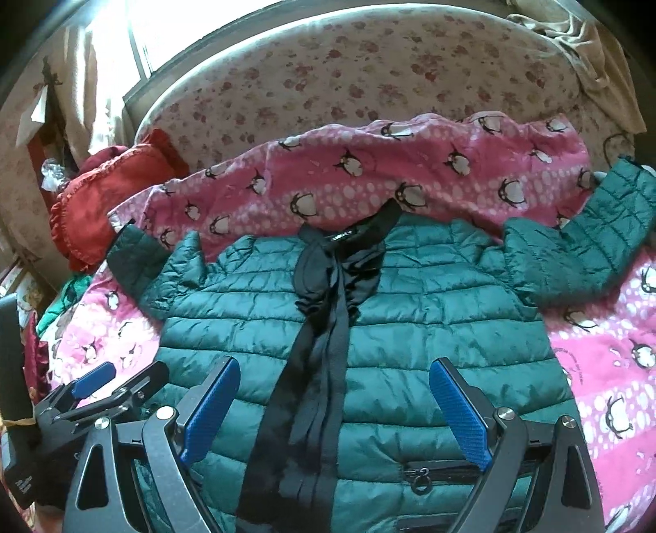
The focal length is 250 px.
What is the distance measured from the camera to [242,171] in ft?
1.489

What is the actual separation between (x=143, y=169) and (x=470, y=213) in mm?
744

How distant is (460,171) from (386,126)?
14.3 centimetres

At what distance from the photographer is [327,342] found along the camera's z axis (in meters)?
0.223

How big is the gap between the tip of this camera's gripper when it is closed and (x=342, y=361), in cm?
8.3

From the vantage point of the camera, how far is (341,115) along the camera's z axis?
1.273 ft

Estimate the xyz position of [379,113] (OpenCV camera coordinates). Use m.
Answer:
(0.089, -0.318, 0.368)

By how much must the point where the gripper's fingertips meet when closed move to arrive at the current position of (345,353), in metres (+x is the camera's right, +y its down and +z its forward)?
(0.012, 0.018, 0.084)

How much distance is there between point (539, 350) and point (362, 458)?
0.578 feet

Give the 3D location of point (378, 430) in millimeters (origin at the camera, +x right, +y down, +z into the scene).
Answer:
(34, 100, 159)

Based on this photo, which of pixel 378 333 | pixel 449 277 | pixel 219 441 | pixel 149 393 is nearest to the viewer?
pixel 149 393

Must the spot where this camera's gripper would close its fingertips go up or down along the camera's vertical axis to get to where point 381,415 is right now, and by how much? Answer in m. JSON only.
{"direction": "down", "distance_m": 0.054}

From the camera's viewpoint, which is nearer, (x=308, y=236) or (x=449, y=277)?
(x=449, y=277)

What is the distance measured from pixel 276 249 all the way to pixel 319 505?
0.359 metres

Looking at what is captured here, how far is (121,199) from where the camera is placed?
17.24 inches

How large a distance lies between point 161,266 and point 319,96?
0.496 meters

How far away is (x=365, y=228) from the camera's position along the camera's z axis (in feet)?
1.303

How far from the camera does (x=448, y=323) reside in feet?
0.723

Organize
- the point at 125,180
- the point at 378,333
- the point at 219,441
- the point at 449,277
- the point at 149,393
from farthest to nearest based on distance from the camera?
the point at 125,180, the point at 449,277, the point at 378,333, the point at 219,441, the point at 149,393

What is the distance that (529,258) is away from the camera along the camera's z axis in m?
0.220

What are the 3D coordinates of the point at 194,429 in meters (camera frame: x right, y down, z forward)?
(-0.044, 0.045, 0.064)

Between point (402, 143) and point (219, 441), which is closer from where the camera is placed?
point (219, 441)

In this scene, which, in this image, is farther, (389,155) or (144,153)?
(144,153)

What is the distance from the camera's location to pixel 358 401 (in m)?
0.179

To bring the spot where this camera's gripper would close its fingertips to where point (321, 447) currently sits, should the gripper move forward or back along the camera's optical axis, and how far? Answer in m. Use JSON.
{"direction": "forward", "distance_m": 0.029}

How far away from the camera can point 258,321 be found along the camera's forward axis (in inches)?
10.54

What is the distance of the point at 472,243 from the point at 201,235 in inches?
20.69
